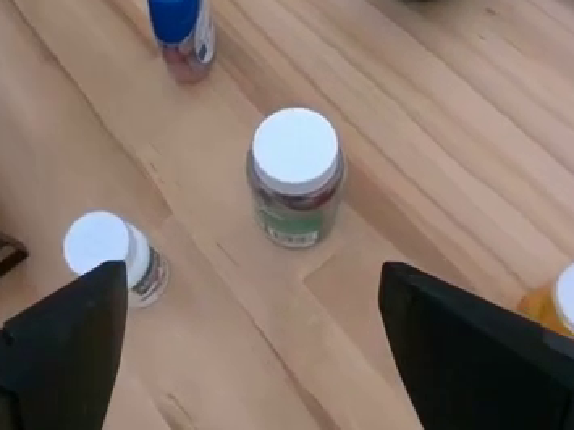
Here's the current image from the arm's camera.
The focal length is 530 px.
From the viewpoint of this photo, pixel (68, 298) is 8.3 centimeters away.
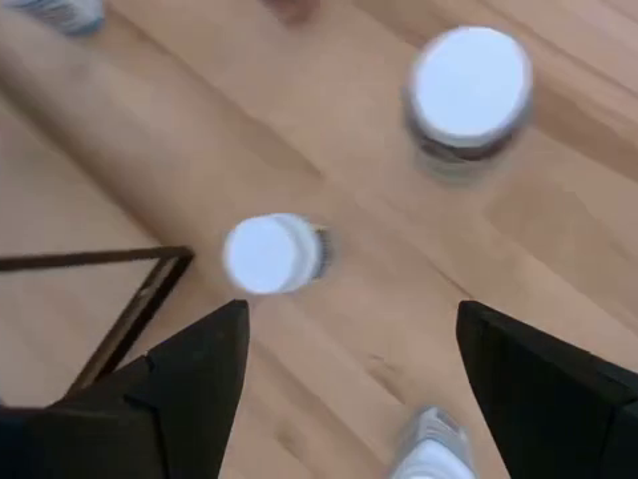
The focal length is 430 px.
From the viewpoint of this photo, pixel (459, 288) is 30.4 centimeters away.
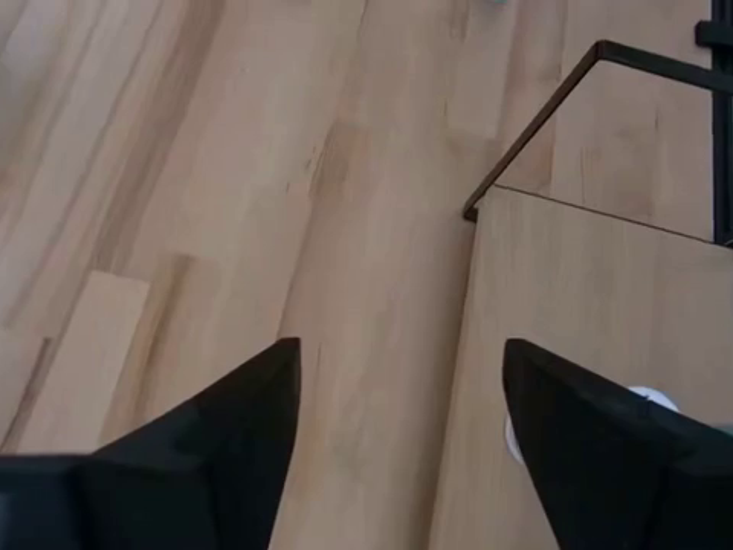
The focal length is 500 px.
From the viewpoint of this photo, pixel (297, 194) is 37.4 centimeters away.
